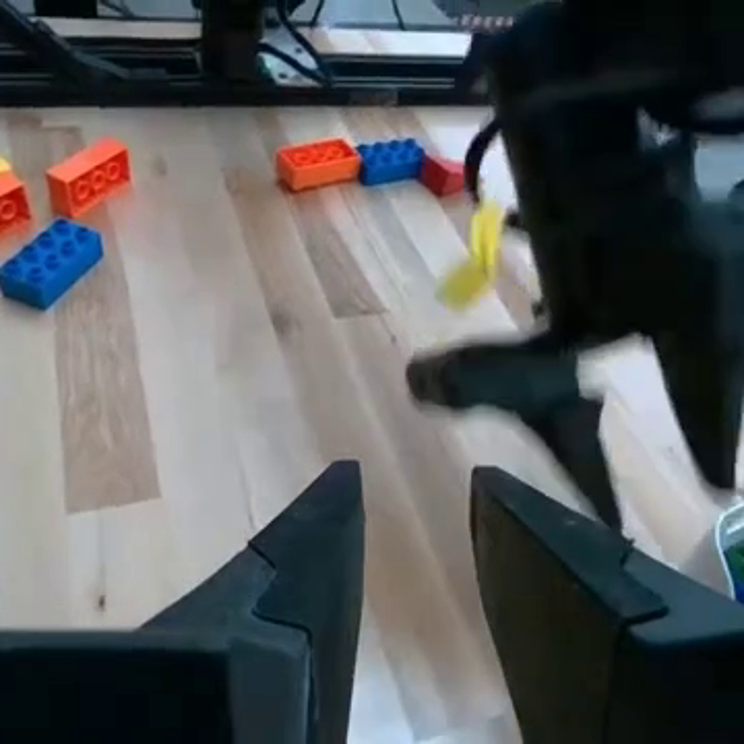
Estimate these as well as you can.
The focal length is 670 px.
Can the hand, opened 6 cm, get around the blue block near (54, 259)?
Yes.

